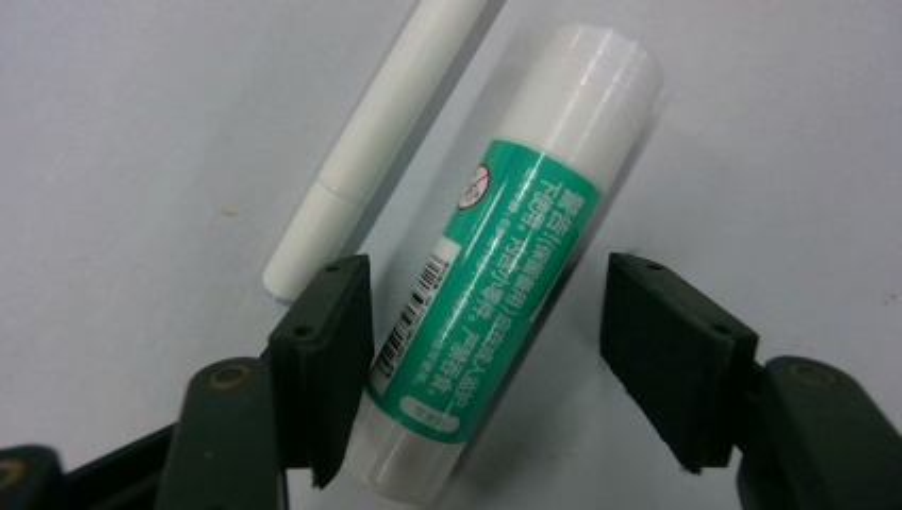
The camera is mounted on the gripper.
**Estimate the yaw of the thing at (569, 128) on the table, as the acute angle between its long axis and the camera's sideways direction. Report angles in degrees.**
roughly 62°

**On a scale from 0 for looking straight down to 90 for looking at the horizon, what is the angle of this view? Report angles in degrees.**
roughly 6°

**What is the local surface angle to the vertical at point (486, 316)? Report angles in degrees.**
roughly 79°

